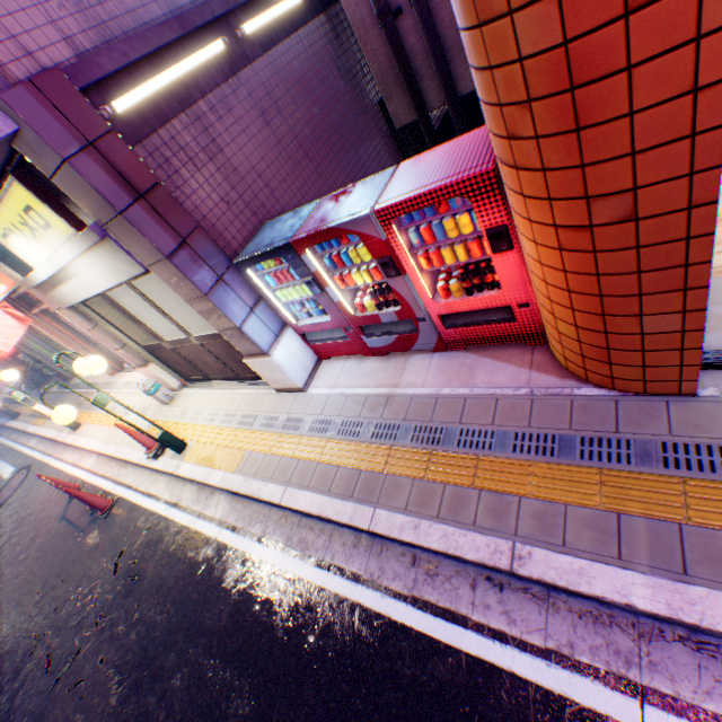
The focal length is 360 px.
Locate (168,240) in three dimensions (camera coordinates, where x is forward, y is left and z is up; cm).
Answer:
(417, 222, 139)

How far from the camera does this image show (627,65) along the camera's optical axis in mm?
1580

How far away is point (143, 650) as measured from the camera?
14.4ft

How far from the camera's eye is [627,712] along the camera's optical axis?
223 cm

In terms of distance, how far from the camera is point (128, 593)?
5.15 meters

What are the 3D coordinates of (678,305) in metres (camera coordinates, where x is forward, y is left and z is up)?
(2.36, -2.08, 0.36)

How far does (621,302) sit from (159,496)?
7079 mm

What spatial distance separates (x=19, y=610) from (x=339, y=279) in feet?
26.2

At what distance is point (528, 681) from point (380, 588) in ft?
4.40

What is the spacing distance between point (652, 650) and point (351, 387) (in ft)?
12.5

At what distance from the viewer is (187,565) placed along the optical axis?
4902 mm

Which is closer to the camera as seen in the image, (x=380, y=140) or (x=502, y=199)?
(x=502, y=199)

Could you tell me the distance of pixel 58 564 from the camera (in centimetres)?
657

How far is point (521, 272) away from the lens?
131 inches

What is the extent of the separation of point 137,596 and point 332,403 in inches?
150

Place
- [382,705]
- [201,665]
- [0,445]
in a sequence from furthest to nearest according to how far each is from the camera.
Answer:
1. [0,445]
2. [201,665]
3. [382,705]

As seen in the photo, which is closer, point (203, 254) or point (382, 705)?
point (382, 705)

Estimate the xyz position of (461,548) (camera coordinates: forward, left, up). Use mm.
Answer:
(3096, -866, -1611)

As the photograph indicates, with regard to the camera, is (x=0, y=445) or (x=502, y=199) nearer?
(x=502, y=199)

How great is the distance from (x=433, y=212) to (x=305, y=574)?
13.0ft

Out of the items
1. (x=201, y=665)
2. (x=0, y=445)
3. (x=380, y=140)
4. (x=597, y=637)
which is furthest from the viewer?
(x=0, y=445)

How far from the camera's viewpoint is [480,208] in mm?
2984

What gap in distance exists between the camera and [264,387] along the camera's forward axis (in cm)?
633
